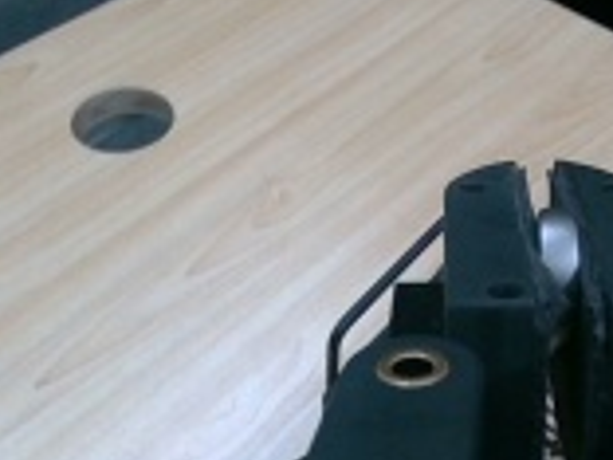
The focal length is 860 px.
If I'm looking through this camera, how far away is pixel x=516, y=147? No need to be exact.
Pixel x=516, y=147 sits about 44cm away.
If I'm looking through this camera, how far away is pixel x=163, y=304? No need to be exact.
Pixel x=163, y=304 sits about 38cm away.
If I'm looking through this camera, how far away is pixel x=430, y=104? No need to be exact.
Pixel x=430, y=104 sits about 46cm away.
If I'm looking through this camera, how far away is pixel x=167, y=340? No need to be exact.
Pixel x=167, y=340 sits about 37cm away.
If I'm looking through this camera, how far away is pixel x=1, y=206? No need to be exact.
Pixel x=1, y=206 sits about 42cm away.
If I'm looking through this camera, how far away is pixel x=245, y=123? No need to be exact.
Pixel x=245, y=123 sits about 46cm away.
